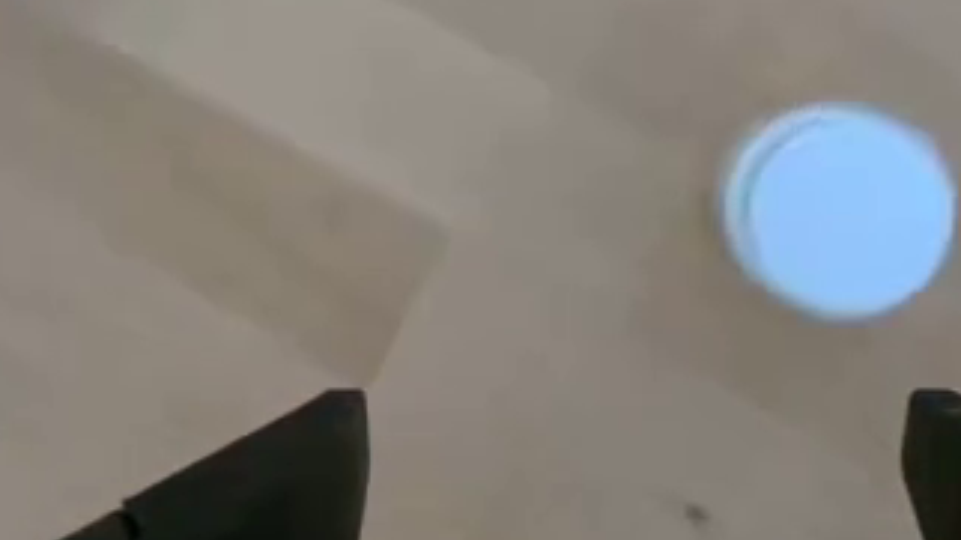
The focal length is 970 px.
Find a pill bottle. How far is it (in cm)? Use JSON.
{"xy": [840, 213], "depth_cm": 17.9}
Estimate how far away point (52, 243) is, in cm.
27.2
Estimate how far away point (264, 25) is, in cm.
25.7
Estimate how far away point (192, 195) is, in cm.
26.6
